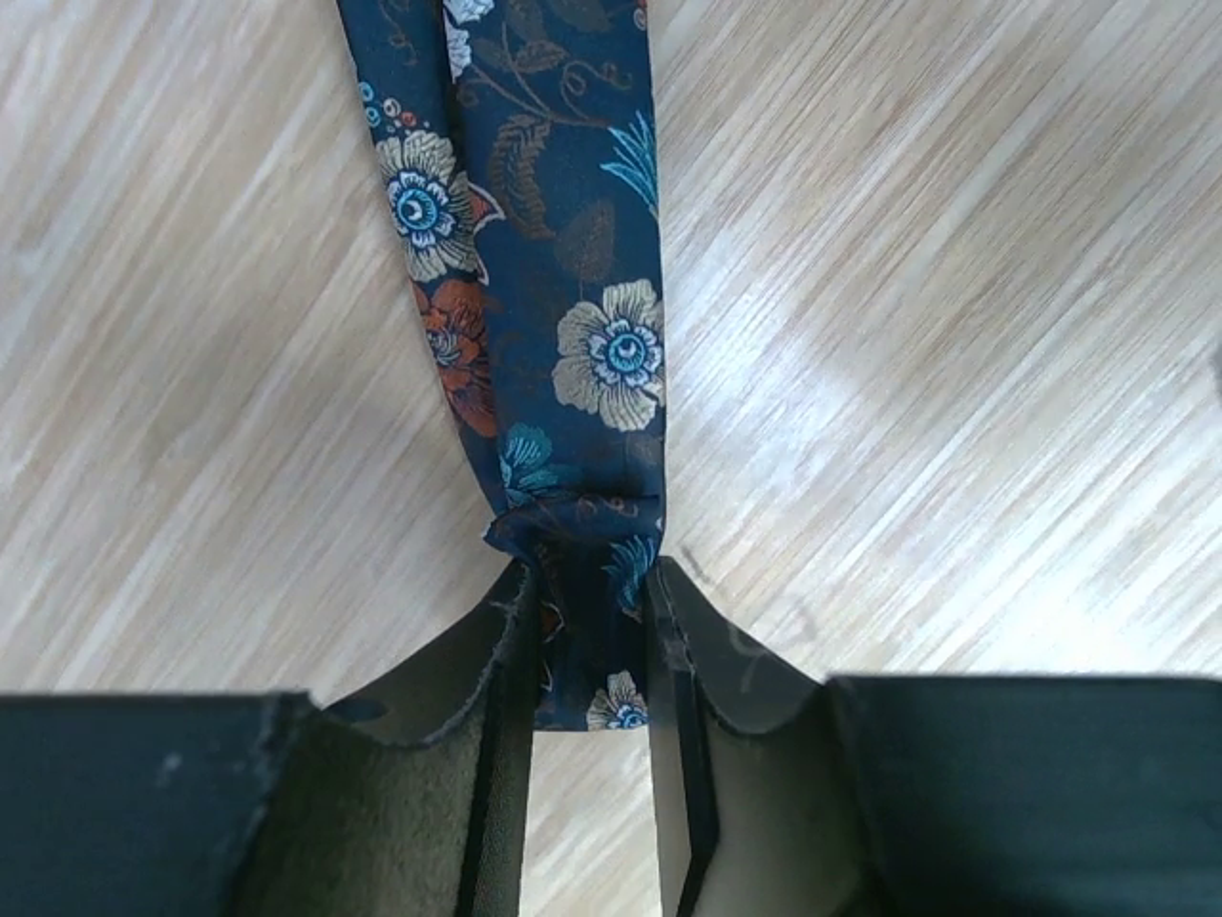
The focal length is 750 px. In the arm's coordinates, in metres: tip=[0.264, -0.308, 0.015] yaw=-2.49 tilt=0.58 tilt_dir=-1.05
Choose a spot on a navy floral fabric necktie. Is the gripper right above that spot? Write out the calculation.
Navy floral fabric necktie: pixel (506, 106)
Going straight down, the gripper lands at: (595, 554)
Gap right in the image ≈ -0.014 m
Gap up in the image ≈ 0.080 m
Image right, in the arm's axes = (cos(yaw), sin(yaw)) = (cos(-2.49), sin(-2.49)) = (-0.795, -0.606)
Image up, in the arm's axes = (-sin(yaw), cos(yaw)) = (0.606, -0.795)
Move = gap right × image right + gap up × image up = -0.014 × (-0.795, -0.606) + 0.080 × (0.606, -0.795) = (0.060, -0.055) m
Goal = tip + move = (0.264, -0.308) + (0.060, -0.055) = (0.324, -0.363) m
Distance to move = √(0.060² + (-0.055)²) = 0.081 m
Lined up (within 0.02 m)? 0.081 ≥ 0.02, so no
